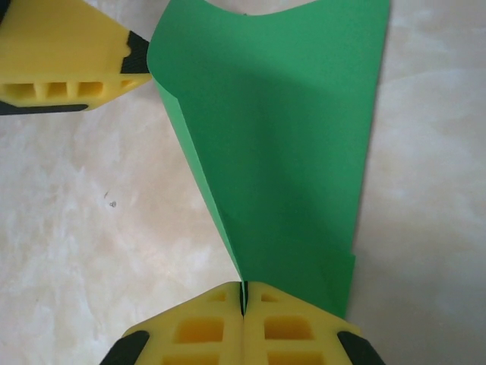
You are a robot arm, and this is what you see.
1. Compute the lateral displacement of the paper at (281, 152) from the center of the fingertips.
Right by 0.015 meters
